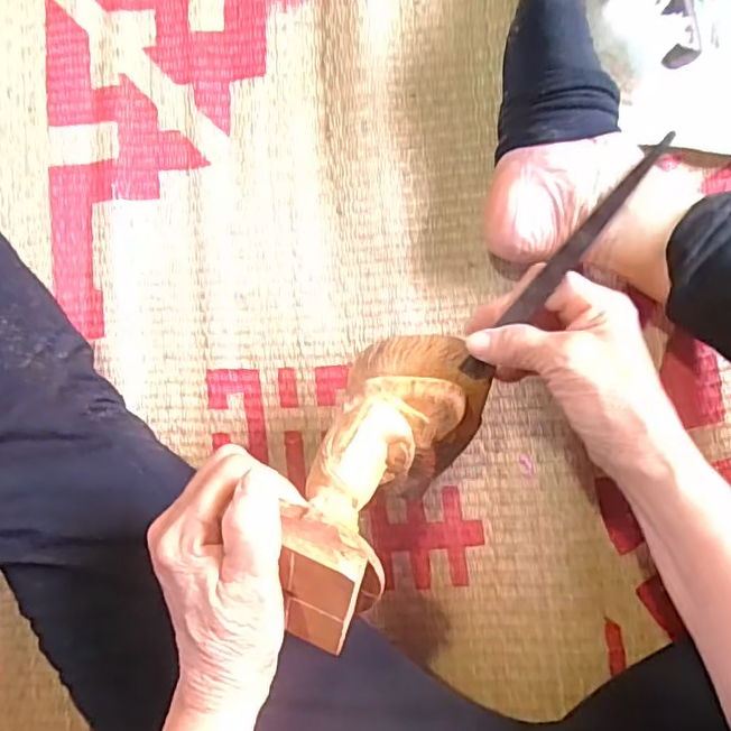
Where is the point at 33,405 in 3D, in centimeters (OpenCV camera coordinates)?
(-21.1, 2.5, 40.1)

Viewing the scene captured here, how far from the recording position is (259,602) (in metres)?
0.274

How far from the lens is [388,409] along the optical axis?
14.26 inches

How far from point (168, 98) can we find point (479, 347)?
0.328 metres

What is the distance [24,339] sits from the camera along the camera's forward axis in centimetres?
43.5

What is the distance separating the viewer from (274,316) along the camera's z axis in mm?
485

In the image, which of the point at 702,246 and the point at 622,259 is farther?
the point at 622,259

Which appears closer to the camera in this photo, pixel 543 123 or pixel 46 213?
pixel 543 123

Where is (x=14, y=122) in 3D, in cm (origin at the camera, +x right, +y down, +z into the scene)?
(-28.2, -19.5, 50.8)

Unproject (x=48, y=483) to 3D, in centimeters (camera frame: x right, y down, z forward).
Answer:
(-19.1, 7.1, 38.1)

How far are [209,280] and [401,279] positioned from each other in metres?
0.149

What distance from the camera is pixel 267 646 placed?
0.289 m

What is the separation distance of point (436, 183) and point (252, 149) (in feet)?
0.471

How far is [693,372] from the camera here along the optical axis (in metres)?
0.433

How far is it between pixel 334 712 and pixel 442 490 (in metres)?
0.162

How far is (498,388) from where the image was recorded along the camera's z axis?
457 millimetres

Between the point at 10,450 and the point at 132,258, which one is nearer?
the point at 10,450

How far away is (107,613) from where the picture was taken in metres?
0.377

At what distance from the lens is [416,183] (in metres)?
0.468

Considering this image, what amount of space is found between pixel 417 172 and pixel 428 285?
0.277ft

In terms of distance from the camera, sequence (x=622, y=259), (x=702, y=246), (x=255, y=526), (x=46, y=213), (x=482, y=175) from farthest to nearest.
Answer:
1. (x=46, y=213)
2. (x=482, y=175)
3. (x=622, y=259)
4. (x=702, y=246)
5. (x=255, y=526)

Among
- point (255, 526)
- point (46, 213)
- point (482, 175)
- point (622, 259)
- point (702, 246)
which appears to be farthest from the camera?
point (46, 213)

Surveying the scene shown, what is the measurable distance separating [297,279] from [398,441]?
0.559 feet
